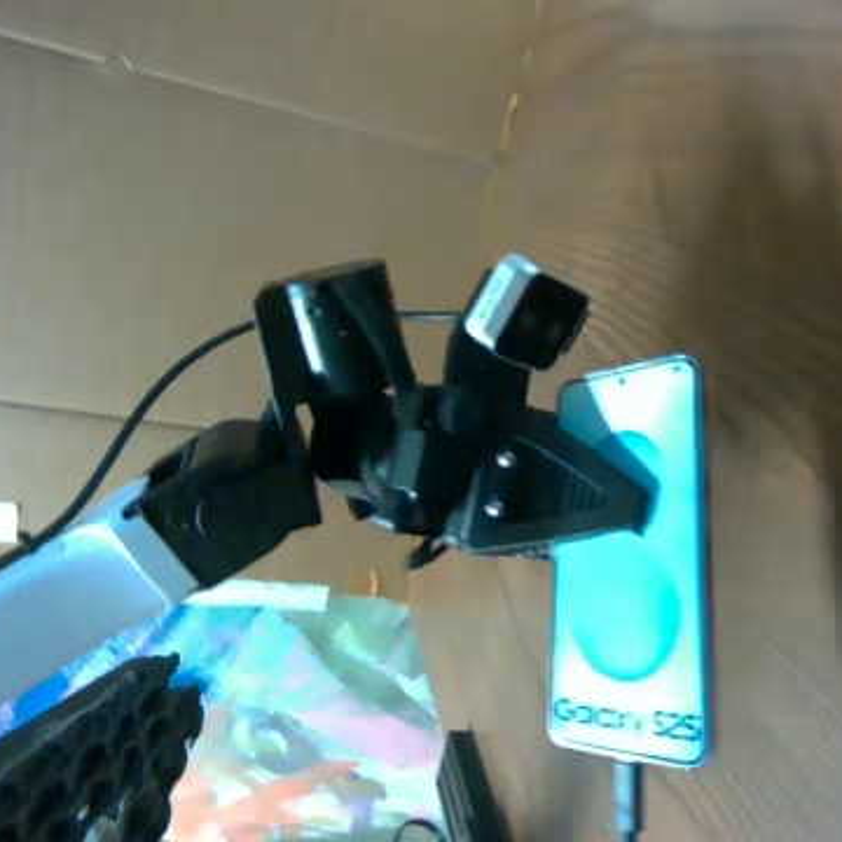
(1) Does the TCP fall short of the phone after 9 inches along its heading?
Solution: no
